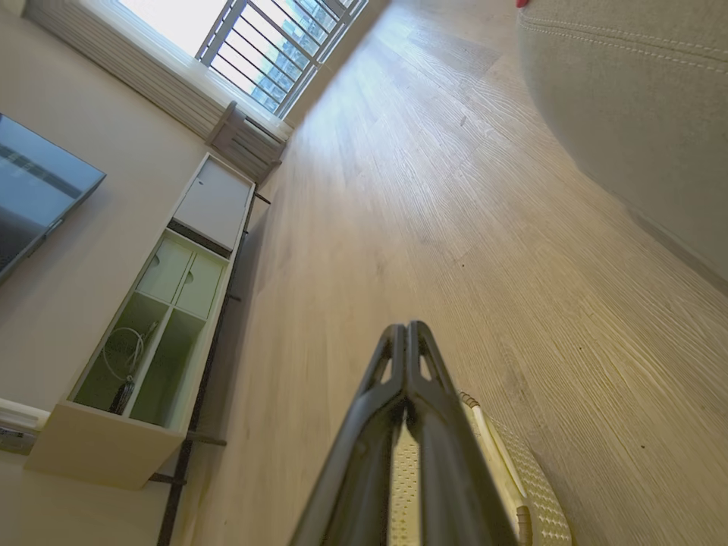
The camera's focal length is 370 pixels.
Query: Say which is nearer to the lens: pixel [265, 117] or pixel [453, 192].
Result: Pixel [453, 192], it seems.
Query: Is pixel [566, 418] in excess of 0.32 m from the lens?
Result: Yes
Query: Depth to pixel [198, 376], please.
Result: Maybe 1.45 m.
Query: Camera distance of pixel [169, 393]?
Result: 1.58 m from the camera.
